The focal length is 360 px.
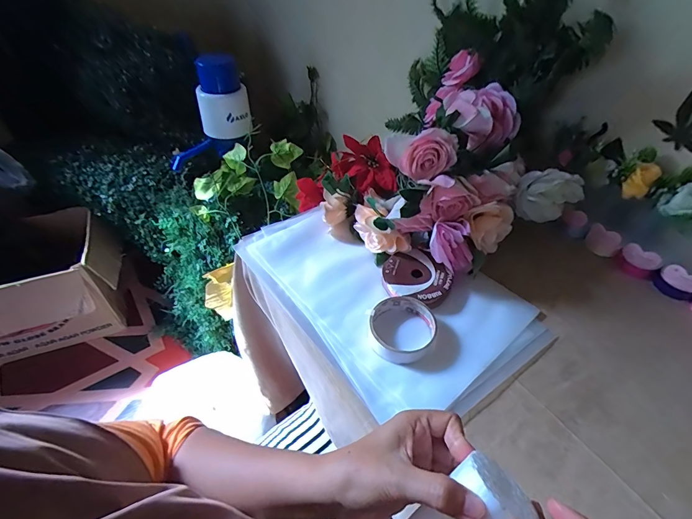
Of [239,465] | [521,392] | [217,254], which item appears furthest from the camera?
[217,254]

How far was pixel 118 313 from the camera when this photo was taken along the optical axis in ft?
3.50

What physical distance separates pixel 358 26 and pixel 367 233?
0.87 metres

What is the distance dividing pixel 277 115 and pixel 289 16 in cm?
37.7

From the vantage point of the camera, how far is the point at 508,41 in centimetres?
52.0

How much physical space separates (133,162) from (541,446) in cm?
113.7

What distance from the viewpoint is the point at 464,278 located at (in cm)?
51.4

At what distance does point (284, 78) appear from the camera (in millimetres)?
1184

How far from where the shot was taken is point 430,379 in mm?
417

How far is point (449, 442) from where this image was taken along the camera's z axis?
0.28 meters

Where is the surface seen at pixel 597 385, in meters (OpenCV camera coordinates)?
(0.287, 0.144, 0.415)

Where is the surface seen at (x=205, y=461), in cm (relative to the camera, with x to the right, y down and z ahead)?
(-12.9, 18.5, 33.4)

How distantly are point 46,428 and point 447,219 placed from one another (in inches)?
17.54

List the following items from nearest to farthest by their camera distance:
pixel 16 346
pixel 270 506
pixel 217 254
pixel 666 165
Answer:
pixel 270 506, pixel 666 165, pixel 217 254, pixel 16 346

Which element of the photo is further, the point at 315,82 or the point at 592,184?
the point at 315,82

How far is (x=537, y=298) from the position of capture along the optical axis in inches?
19.75

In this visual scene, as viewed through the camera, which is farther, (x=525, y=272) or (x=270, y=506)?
(x=525, y=272)

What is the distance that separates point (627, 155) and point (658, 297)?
0.21m

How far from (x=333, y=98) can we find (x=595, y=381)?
113.1 cm

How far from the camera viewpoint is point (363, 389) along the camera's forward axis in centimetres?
40.7

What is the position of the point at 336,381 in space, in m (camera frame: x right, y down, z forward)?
(-0.010, 0.140, 0.417)

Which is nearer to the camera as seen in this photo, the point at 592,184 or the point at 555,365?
the point at 555,365

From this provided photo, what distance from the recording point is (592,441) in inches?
14.71
